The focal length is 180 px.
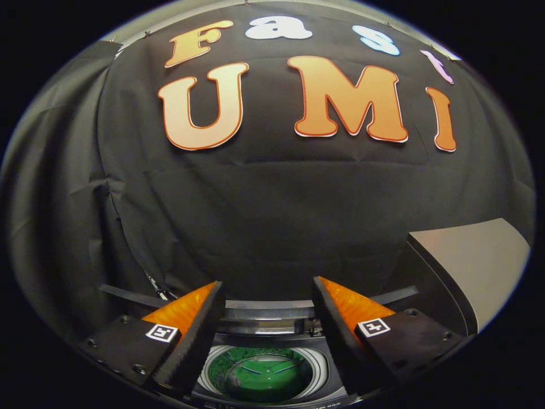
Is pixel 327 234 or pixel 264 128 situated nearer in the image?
pixel 264 128

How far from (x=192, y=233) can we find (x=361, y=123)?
0.718 m

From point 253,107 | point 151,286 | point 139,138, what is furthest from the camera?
point 151,286

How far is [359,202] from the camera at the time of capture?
1.767 ft

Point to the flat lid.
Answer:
(472,267)

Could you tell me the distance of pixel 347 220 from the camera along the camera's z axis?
0.563 metres

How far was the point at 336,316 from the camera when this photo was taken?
8.3 centimetres

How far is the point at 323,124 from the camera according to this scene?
45.5 centimetres

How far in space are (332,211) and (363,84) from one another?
1.595 ft

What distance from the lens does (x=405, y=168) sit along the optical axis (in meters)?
0.482

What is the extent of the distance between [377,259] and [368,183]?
0.358 meters

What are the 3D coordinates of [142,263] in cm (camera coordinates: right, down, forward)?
(-58.6, 30.4, 63.0)

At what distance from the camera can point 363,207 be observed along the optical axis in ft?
1.780

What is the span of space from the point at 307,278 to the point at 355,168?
0.499m

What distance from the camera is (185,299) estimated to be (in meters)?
0.103

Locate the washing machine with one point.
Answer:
(261, 372)

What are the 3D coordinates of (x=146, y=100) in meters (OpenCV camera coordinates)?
(-0.475, -0.460, 0.449)

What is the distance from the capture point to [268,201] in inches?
22.01

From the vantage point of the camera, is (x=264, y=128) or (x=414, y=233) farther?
(x=264, y=128)
